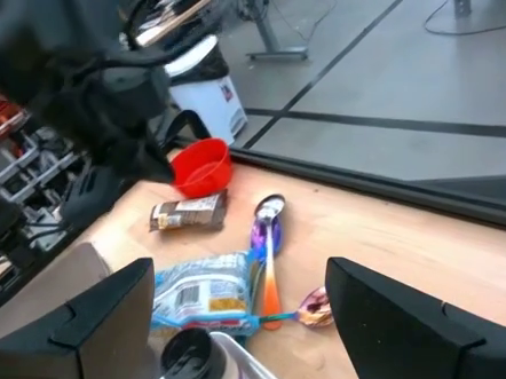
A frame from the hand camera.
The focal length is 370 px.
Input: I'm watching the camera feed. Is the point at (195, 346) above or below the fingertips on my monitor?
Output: below
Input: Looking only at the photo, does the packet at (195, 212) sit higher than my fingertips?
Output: yes
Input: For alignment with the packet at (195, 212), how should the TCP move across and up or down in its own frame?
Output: left by 2.4 cm, down by 14.6 cm
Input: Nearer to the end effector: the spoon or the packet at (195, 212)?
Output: the spoon
